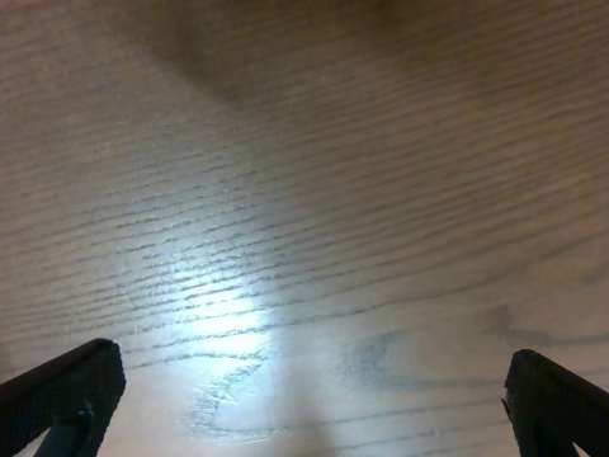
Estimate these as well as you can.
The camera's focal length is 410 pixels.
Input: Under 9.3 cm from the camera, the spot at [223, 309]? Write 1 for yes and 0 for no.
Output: 0
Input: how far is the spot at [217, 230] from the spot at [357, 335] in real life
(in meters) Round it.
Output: Straight-line distance, the spot at [357, 335] to the spot at [217, 230]: 0.09 m.
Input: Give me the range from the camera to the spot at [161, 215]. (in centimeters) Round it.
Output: The spot at [161, 215] lies at roughly 19 cm from the camera.
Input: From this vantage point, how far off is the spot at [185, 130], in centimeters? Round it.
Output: In camera coordinates, the spot at [185, 130] has a depth of 17 cm.
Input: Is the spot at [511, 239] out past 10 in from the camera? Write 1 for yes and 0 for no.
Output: 0
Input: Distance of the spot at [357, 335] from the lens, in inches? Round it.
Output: The estimated depth of the spot at [357, 335] from the camera is 8 in.
